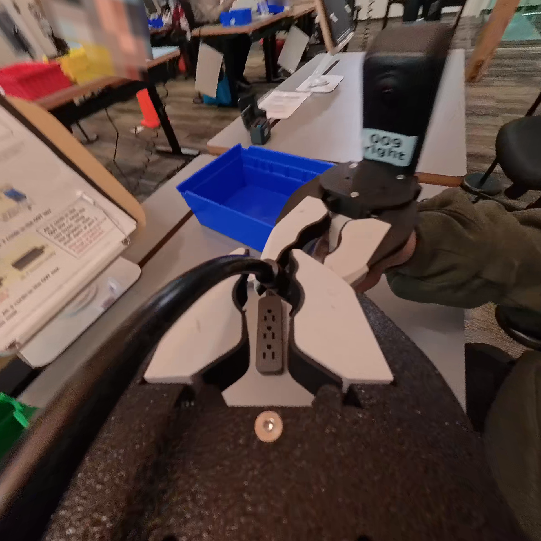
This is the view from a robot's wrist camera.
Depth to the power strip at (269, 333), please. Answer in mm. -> 341mm.
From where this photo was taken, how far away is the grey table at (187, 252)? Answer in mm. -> 499mm.
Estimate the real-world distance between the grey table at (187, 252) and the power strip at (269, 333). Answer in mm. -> 277mm.
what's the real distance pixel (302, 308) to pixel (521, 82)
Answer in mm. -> 4304mm.
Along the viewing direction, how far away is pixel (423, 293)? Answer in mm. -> 253mm.
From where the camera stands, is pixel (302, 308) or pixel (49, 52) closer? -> Pixel (302, 308).
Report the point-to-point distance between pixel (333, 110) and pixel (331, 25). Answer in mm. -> 265mm.
